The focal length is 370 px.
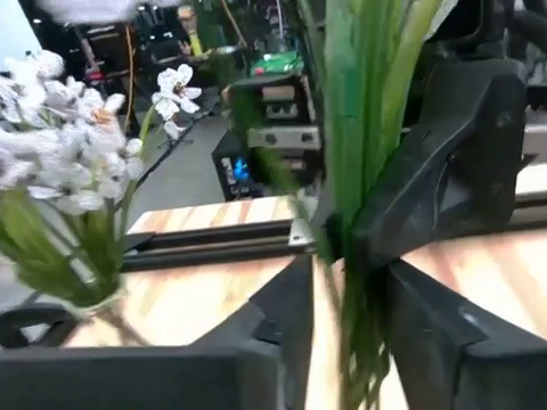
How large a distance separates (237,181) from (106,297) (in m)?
1.853

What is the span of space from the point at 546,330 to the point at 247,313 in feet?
1.312

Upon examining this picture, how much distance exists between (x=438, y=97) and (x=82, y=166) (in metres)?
0.209

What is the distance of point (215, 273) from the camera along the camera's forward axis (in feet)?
1.791

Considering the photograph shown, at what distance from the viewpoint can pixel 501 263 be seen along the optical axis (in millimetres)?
432

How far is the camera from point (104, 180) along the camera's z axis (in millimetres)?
252

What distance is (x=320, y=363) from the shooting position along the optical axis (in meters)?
0.372

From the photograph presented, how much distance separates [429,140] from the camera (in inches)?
4.07

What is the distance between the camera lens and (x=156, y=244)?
0.631m

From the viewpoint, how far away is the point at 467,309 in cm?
6.7

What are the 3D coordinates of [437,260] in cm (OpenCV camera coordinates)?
(21.5, 7.3, 46.3)

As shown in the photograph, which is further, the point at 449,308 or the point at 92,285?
the point at 92,285

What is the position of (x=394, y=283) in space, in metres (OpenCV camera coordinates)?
(0.029, 0.019, 0.086)

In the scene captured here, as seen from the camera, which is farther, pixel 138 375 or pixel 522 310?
pixel 522 310

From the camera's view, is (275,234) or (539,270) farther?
(275,234)

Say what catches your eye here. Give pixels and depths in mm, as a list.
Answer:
- white bouquet (30, 161): 200 mm

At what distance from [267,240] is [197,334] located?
0.572 ft

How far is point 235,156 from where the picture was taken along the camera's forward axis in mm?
2145
